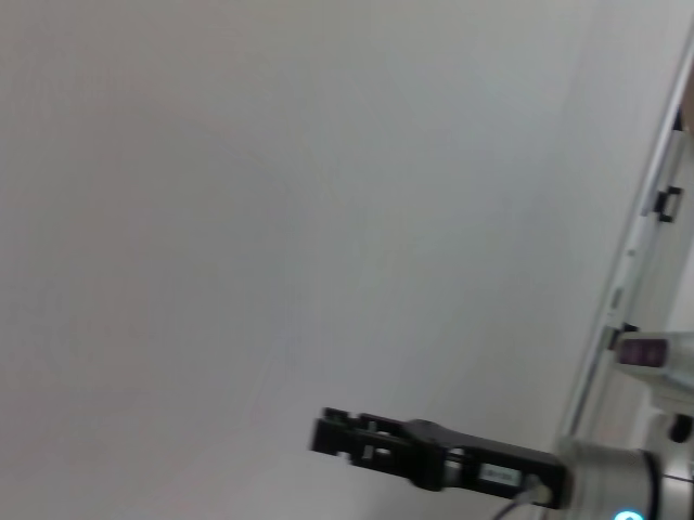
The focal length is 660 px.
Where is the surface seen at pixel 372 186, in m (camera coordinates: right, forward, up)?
(0.029, 0.583, 0.067)

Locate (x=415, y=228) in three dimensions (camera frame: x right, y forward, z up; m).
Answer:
(0.073, 0.640, 0.033)

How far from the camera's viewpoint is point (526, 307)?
0.81 meters

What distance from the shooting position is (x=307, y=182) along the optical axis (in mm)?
524

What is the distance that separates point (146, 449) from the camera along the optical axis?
469 millimetres

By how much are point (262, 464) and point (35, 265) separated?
0.27 meters

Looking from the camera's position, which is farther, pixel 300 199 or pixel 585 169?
pixel 585 169

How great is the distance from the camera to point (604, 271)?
35.07 inches

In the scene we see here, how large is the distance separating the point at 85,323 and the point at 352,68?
282 millimetres

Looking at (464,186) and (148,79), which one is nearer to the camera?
(148,79)

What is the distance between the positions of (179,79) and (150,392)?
0.694 ft

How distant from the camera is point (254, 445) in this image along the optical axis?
0.55 meters

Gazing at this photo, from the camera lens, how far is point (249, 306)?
50.8 cm

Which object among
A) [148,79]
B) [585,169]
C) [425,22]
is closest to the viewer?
[148,79]

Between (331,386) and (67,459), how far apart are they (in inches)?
9.59

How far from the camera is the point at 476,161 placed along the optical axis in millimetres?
670

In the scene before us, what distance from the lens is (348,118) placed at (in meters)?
0.54

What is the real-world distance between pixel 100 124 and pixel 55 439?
196 millimetres

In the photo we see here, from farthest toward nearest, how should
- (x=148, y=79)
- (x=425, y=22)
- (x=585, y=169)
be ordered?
(x=585, y=169) → (x=425, y=22) → (x=148, y=79)

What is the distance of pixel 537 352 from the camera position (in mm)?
854

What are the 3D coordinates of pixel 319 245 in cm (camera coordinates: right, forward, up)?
(-1.7, 55.0, 1.4)

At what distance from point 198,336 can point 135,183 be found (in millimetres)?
125
